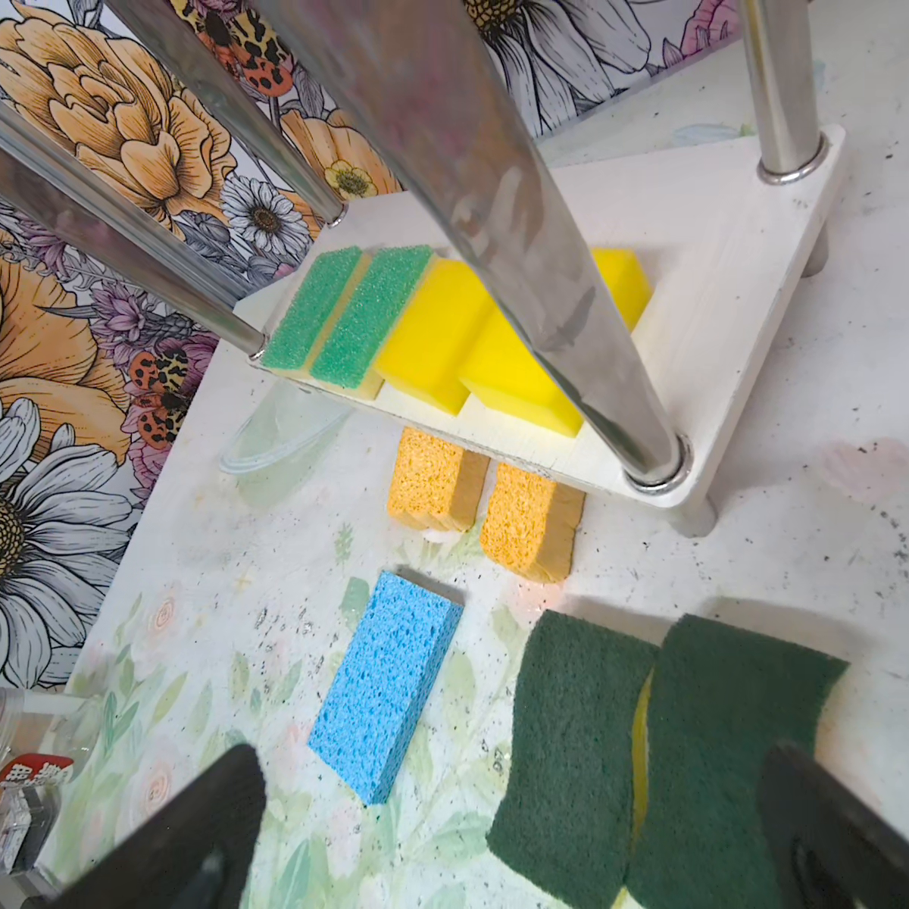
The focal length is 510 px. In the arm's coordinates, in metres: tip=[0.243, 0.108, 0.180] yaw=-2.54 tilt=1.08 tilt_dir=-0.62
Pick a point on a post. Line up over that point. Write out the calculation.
Post: pixel (401, 61)
Spot straight below the gripper: (708, 780)
Offset right in the picture ≈ 0.017 m (as if seen from straight overhead; perspective puts the point's pixel left of the landing spot)
Offset up in the picture ≈ 0.108 m
Picture right, in the arm's axes = (cos(yaw), sin(yaw)) = (cos(-2.54), sin(-2.54)) = (-0.824, -0.566)
Picture up, in the arm's axes = (-sin(yaw), cos(yaw)) = (0.566, -0.824)
Move = offset right × picture right + offset up × picture up = 0.017 × (-0.824, -0.566) + 0.108 × (0.566, -0.824) = (0.047, -0.099) m
Target = tip + move = (0.243, 0.108) + (0.047, -0.099) = (0.290, 0.009) m
Distance to move = √(0.047² + (-0.099)²) = 0.110 m
Lined up before moving (within 0.02 m)? 0.110 ≥ 0.02, so no
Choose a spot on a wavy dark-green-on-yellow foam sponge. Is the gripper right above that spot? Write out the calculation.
Wavy dark-green-on-yellow foam sponge: pixel (562, 819)
Spot straight below the gripper: (708, 780)
Offset right in the picture ≈ -0.067 m
Offset up in the picture ≈ -0.013 m
Picture right, in the arm's axes = (cos(yaw), sin(yaw)) = (cos(-2.54), sin(-2.54)) = (-0.824, -0.566)
Picture up, in the arm's axes = (-sin(yaw), cos(yaw)) = (0.566, -0.824)
Move = offset right × picture right + offset up × picture up = -0.067 × (-0.824, -0.566) + (-0.013) × (0.566, -0.824) = (0.048, 0.049) m
Target = tip + move = (0.243, 0.108) + (0.048, 0.049) = (0.291, 0.157) m
Distance to move = √(0.048² + 0.049²) = 0.069 m
Lined up (within 0.02 m)? 0.069 ≥ 0.02, so no
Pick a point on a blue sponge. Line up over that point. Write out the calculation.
Blue sponge: pixel (376, 698)
Spot straight below the gripper: (708, 780)
Offset right in the picture ≈ -0.201 m
Offset up in the picture ≈ 0.047 m
Picture right, in the arm's axes = (cos(yaw), sin(yaw)) = (cos(-2.54), sin(-2.54)) = (-0.824, -0.566)
Picture up, in the arm's axes = (-sin(yaw), cos(yaw)) = (0.566, -0.824)
Move = offset right × picture right + offset up × picture up = -0.201 × (-0.824, -0.566) + 0.047 × (0.566, -0.824) = (0.192, 0.075) m
Target = tip + move = (0.243, 0.108) + (0.192, 0.075) = (0.435, 0.183) m
Distance to move = √(0.192² + 0.075²) = 0.206 m
Lined up before moving (within 0.02 m)? 0.206 ≥ 0.02, so no
